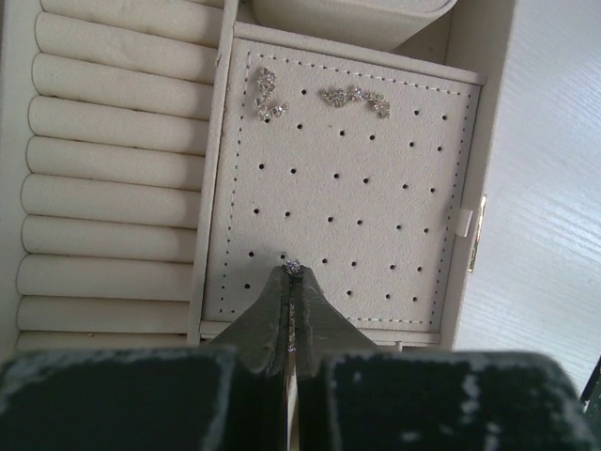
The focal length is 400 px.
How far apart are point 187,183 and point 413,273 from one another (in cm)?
9.5

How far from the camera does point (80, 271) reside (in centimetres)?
14.2

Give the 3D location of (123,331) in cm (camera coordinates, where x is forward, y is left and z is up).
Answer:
(14.7, 6.5, -3.9)

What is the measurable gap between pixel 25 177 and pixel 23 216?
1.3 centimetres

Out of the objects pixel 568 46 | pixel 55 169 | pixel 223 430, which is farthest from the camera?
pixel 568 46

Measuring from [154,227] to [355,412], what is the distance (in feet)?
0.430

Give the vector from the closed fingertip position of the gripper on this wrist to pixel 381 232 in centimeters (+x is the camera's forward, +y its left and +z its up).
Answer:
(0.9, -3.4, 1.5)

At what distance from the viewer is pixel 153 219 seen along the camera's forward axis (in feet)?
0.477

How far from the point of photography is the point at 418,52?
18.6 centimetres

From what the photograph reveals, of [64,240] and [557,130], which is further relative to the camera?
[557,130]

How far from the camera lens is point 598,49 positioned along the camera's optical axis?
0.256 metres

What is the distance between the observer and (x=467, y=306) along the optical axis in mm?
258

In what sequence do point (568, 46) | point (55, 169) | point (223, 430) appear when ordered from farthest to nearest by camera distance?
point (568, 46) → point (55, 169) → point (223, 430)

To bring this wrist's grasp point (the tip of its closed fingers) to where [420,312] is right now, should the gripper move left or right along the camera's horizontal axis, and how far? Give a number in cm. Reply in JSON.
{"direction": "right", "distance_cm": 5.2}

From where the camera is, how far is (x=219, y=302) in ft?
0.487

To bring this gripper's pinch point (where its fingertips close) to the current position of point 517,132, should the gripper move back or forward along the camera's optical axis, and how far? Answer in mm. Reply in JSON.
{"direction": "forward", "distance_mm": 101}

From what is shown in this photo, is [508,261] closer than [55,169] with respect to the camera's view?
No

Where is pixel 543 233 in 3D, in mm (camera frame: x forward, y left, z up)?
(264, -159, -5)

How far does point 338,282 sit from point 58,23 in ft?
0.433

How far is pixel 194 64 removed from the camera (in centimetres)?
14.2

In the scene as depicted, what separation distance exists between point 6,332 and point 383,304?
135mm

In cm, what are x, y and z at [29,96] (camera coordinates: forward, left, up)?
(13.2, 8.9, 4.3)

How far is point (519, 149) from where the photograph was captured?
0.253 m

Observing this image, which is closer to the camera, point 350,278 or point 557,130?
point 350,278

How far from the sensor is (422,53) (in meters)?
0.186

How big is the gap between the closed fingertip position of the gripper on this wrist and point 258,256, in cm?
1.5

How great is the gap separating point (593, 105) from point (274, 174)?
0.237 meters
